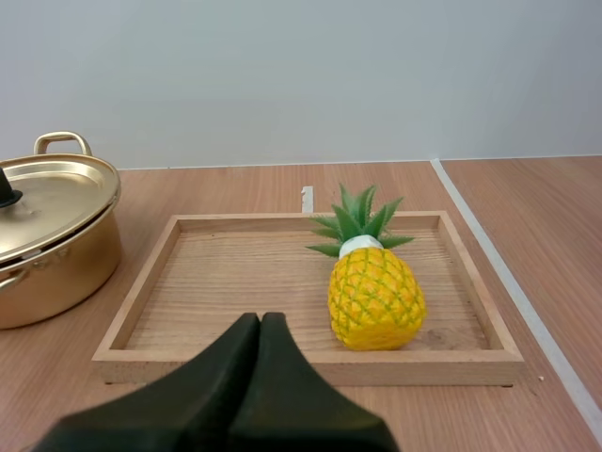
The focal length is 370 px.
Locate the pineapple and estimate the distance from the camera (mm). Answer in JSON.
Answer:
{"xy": [376, 296], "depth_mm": 205}

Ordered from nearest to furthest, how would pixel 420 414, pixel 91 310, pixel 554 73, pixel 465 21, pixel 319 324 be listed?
pixel 420 414
pixel 319 324
pixel 91 310
pixel 465 21
pixel 554 73

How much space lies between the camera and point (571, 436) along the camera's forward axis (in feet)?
0.654

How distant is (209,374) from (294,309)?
7.92 inches

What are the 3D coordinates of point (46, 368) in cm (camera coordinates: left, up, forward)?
(17.6, -9.5, 24.7)

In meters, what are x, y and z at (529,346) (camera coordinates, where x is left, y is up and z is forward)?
(-0.154, -0.079, 0.246)

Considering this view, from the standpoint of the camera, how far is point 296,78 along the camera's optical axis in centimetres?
41.0

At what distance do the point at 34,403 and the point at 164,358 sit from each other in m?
0.089

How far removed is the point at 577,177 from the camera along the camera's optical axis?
423mm

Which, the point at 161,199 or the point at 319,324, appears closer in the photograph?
the point at 319,324

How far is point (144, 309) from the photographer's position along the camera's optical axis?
276mm

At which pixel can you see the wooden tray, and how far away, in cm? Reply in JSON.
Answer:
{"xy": [141, 294], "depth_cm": 27.4}

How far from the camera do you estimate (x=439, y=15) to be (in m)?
0.366

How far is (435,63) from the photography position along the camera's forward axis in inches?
15.60

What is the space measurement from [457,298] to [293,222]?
0.154 metres

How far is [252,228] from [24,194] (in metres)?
0.185

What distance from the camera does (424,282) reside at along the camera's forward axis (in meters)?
0.287

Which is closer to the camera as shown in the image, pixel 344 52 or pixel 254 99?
pixel 344 52

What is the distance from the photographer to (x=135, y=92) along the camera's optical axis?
1.389 ft
